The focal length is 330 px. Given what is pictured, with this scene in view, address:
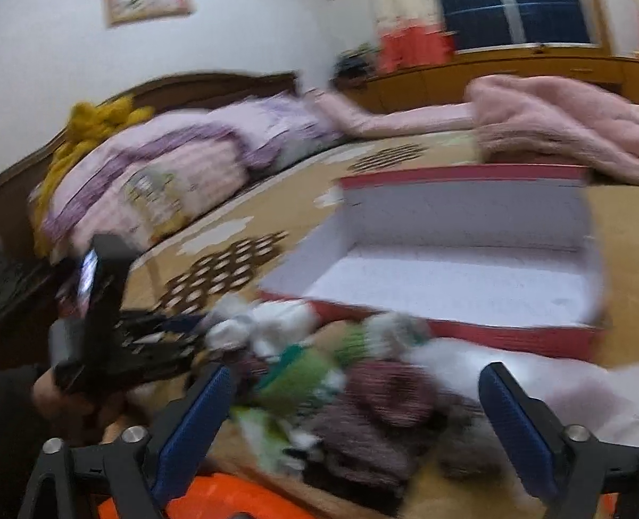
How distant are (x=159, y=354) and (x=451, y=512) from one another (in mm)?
236

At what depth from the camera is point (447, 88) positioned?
6.595 feet

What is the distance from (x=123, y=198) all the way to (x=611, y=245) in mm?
976

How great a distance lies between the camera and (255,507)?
16.2 cm

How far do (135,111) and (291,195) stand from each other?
2.163ft

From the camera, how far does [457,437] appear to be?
134 mm

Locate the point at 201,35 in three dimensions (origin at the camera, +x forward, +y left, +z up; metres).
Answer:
(1.556, 0.755, 1.349)

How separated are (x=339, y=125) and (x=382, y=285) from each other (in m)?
1.181

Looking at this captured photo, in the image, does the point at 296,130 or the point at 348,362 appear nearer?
the point at 348,362

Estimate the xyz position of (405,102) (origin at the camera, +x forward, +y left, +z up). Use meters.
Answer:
(2.251, -0.629, 1.217)

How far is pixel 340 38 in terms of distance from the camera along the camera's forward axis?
2.555m

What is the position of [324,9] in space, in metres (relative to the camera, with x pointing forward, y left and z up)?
(2.340, 0.029, 2.263)

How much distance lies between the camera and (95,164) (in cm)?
74.0

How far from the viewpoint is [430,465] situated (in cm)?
14.6

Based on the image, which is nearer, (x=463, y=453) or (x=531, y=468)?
(x=531, y=468)

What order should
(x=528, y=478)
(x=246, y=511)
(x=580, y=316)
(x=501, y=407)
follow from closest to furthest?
(x=528, y=478) < (x=501, y=407) < (x=246, y=511) < (x=580, y=316)

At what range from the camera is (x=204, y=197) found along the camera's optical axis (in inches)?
37.05

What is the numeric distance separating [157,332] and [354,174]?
0.648 metres

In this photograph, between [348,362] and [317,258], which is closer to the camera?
[348,362]

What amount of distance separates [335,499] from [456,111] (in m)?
1.362

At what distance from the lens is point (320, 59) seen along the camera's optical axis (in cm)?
238.6

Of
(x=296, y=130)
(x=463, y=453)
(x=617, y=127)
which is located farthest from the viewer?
(x=296, y=130)

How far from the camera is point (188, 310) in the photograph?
16.50 inches
